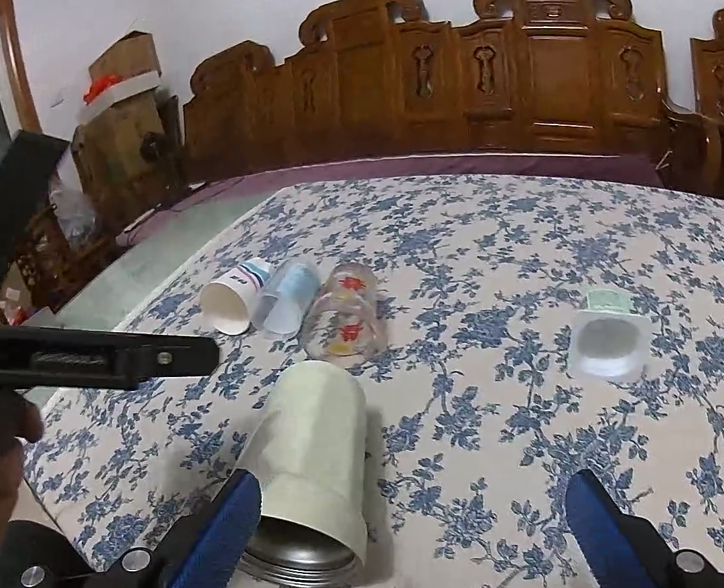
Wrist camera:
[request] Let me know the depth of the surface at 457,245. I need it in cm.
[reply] It's about 51.9 cm away.
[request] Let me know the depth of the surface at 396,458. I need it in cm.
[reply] It's about 27.6 cm away.
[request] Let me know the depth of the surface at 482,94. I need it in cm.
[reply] It's about 124.7 cm away.
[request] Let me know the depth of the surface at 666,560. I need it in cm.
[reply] It's about 5.7 cm away.
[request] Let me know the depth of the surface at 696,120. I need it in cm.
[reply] It's about 58.9 cm away.
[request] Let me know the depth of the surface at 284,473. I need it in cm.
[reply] It's about 20.3 cm away.
